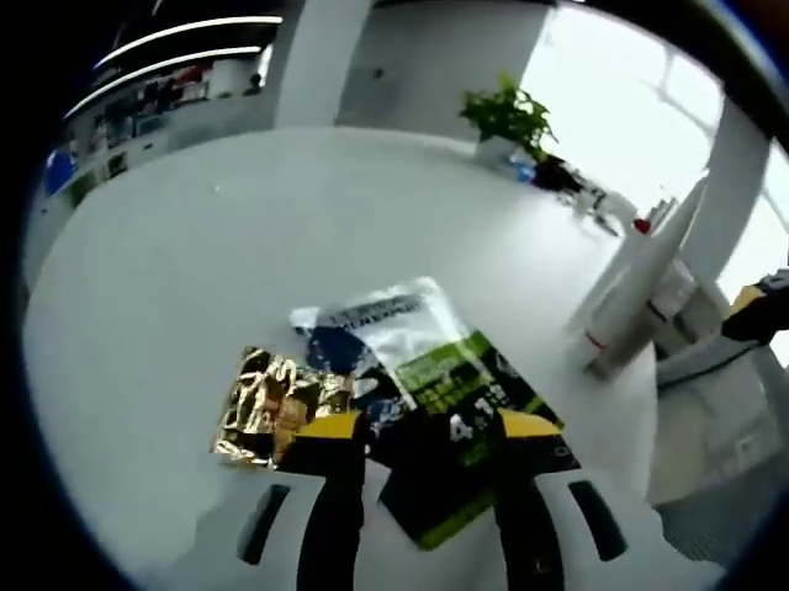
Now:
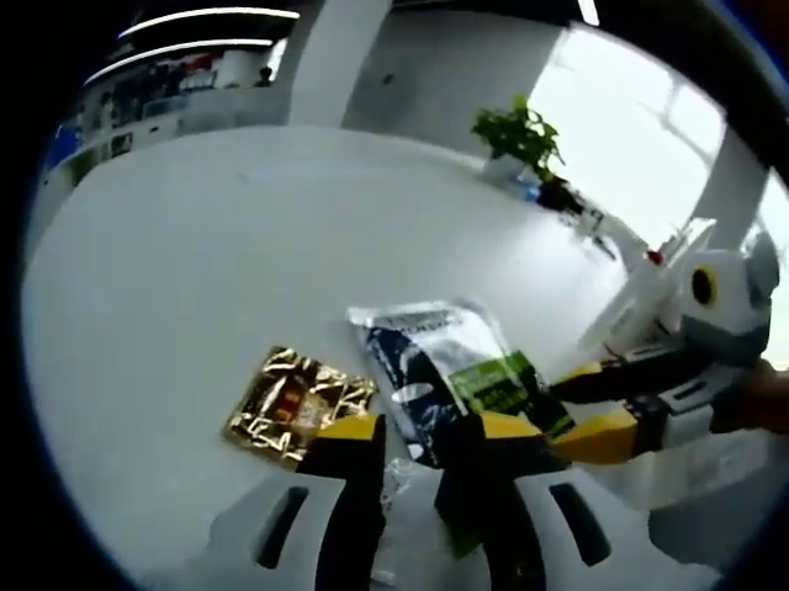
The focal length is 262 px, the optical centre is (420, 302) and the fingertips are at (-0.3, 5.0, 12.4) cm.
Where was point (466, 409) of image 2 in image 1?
[415, 402]
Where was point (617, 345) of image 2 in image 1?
[598, 332]
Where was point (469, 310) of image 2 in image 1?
[421, 295]
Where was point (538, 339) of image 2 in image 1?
[509, 322]
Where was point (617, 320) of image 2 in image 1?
[600, 303]
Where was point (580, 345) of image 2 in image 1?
[564, 331]
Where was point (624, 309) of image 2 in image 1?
[608, 289]
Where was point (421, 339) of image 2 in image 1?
[364, 332]
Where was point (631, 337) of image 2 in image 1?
[617, 323]
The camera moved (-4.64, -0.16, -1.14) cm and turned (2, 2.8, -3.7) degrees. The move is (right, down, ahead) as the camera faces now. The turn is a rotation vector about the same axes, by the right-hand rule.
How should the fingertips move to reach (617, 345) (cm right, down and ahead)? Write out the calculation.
Same point in image 1: (598, 332)
Lens distortion: too large to triangulate
Depth by eye ≈ 18.6 cm
Right of the camera ≈ 17.8 cm
Down from the camera ≈ 3.9 cm
Offset = (right, down, depth) − fingertips = (17.8, 3.9, 18.6) − (-0.3, 5.0, 12.4) = (18.1, -1.1, 6.2) cm
Between the fingers? no
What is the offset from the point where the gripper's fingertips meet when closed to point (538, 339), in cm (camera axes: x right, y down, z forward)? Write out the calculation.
Same point in image 1: (509, 322)
Lens distortion: too large to triangulate
Depth by eye ≈ 22.3 cm
Right of the camera ≈ 10.8 cm
Down from the camera ≈ 3.4 cm
Offset = (right, down, depth) − fingertips = (10.8, 3.4, 22.3) − (-0.3, 5.0, 12.4) = (11.1, -1.6, 9.9) cm
Between the fingers? no
